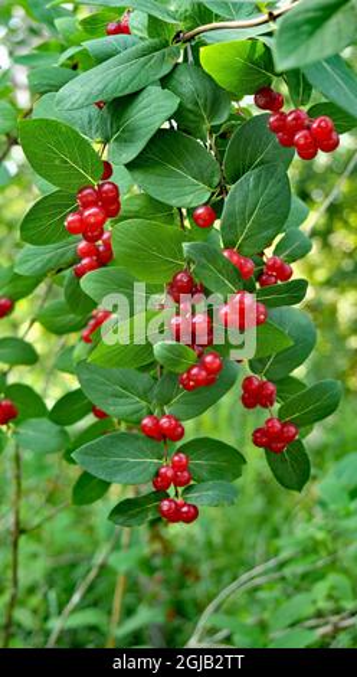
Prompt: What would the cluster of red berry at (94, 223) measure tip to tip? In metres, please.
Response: 0.039

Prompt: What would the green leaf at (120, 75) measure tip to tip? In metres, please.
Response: 0.044

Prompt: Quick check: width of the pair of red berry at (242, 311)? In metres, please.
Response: 0.015

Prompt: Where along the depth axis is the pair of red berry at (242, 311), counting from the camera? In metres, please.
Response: 0.397

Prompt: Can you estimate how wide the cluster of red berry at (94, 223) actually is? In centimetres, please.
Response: 1.6

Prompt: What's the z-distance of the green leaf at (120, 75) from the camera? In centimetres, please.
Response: 40.9

